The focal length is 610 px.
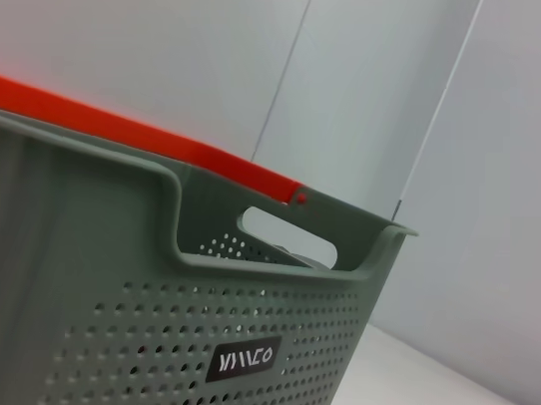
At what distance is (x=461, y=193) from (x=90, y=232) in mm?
797

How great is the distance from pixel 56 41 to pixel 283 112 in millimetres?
288

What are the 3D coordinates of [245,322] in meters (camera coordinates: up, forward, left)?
(-0.064, 0.320, 0.013)

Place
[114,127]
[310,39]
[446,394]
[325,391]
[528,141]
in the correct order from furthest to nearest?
[528,141] → [446,394] → [310,39] → [114,127] → [325,391]

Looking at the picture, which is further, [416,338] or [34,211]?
[416,338]

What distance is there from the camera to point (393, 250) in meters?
0.43

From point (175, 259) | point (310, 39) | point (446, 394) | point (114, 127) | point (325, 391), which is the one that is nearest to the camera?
point (175, 259)

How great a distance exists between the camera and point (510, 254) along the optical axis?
0.90 metres

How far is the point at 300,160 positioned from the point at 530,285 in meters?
0.40

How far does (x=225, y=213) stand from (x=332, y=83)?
253mm

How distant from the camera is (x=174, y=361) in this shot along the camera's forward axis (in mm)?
290

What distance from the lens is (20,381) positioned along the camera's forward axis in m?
0.23

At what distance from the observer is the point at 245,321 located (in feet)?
1.05

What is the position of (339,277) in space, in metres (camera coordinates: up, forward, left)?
(-0.045, 0.368, -0.042)

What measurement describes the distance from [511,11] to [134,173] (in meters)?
0.85

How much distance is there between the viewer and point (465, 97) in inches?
37.38

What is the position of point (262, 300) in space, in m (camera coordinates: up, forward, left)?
(-0.053, 0.325, 0.005)

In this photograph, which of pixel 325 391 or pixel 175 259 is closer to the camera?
pixel 175 259

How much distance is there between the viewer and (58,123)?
0.49 metres

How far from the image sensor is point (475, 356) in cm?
91.2

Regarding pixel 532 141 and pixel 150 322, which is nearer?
pixel 150 322

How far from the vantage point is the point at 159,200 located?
24.5cm

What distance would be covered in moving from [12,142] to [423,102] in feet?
2.62
